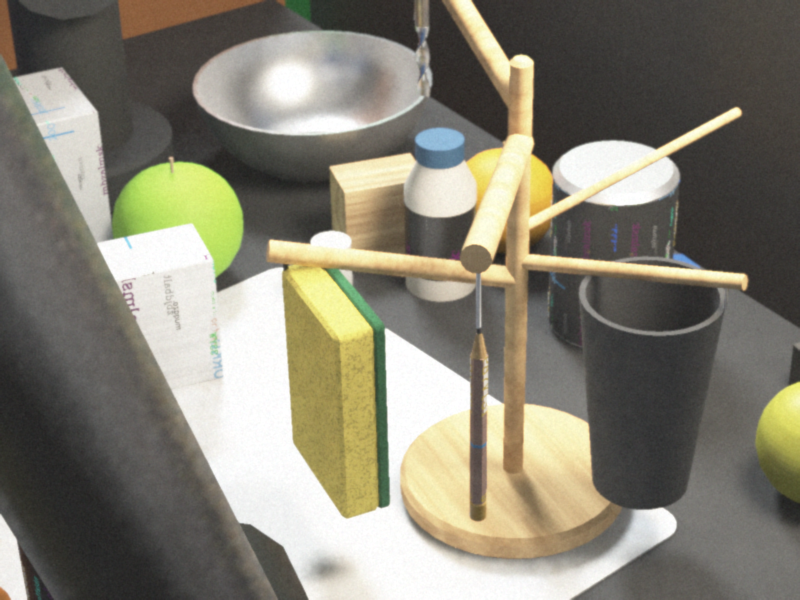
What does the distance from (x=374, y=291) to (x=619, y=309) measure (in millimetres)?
279

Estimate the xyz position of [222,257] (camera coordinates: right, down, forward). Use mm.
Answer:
(-112, -27, 1094)

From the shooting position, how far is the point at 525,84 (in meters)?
0.81

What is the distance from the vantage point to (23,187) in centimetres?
48.9

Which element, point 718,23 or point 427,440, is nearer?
point 427,440

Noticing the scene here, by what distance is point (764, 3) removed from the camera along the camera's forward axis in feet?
3.53

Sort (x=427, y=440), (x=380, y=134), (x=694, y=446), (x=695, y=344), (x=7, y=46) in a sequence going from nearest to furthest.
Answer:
(x=695, y=344) < (x=694, y=446) < (x=427, y=440) < (x=380, y=134) < (x=7, y=46)

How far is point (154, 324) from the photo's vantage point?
99.8 cm

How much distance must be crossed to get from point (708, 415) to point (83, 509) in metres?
0.53

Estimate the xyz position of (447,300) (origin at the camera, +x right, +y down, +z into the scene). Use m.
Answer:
(0.030, 0.000, 1.104)

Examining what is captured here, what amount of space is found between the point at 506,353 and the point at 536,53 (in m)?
0.46

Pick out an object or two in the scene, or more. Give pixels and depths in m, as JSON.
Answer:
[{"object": "cup", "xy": [646, 381], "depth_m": 0.818}, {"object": "block", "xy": [371, 203], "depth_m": 1.120}]

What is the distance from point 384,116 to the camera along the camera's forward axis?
4.226 ft

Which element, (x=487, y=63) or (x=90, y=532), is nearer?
(x=90, y=532)

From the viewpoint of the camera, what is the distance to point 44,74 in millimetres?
1102

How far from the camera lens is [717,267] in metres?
1.20

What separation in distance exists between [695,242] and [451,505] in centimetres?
37.9

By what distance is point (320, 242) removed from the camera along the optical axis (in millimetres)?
1073
